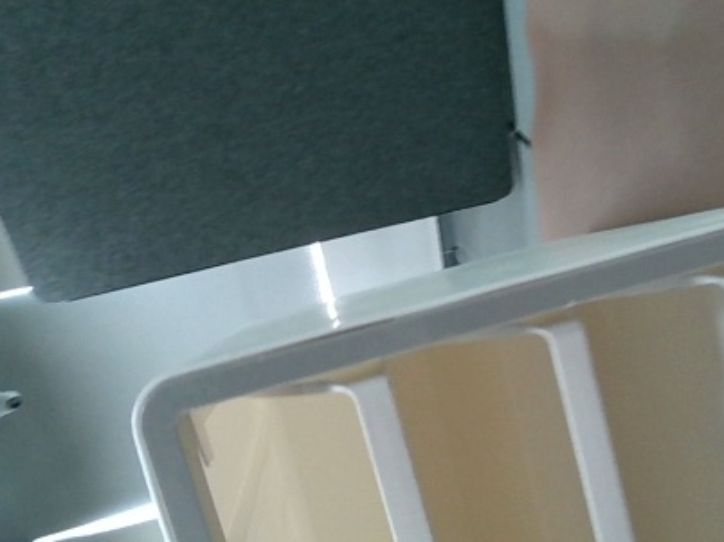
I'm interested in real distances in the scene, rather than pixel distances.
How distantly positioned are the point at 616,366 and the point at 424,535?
0.094 m

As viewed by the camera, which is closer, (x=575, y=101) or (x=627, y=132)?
(x=627, y=132)

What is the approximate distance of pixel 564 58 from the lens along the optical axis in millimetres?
549

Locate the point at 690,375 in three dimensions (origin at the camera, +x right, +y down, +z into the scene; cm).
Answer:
(12.7, 4.0, 25.9)

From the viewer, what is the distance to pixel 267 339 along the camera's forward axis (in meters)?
0.217

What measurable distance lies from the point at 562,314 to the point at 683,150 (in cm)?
23.7

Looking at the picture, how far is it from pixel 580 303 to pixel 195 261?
2.595 metres

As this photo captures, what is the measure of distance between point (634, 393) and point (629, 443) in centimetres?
1.9

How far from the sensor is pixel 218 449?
25.6cm

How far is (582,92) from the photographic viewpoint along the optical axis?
53.2 centimetres

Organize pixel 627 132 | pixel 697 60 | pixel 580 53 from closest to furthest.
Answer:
pixel 697 60 < pixel 627 132 < pixel 580 53

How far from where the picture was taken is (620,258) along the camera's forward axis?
22.0cm

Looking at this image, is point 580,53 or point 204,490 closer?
point 204,490

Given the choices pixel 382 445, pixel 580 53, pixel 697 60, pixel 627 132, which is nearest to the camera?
pixel 382 445

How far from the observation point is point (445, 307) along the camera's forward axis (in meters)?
0.214

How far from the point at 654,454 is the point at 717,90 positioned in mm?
215

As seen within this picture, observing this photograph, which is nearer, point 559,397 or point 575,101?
point 559,397

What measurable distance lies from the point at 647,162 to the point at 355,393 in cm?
32.4

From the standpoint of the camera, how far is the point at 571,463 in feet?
0.785

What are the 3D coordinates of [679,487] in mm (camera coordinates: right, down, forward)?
(126, 86, 263)

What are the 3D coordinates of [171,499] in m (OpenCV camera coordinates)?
(-0.057, 0.069, 0.207)

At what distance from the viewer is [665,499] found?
0.856 ft

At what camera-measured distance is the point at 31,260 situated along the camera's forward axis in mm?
2615
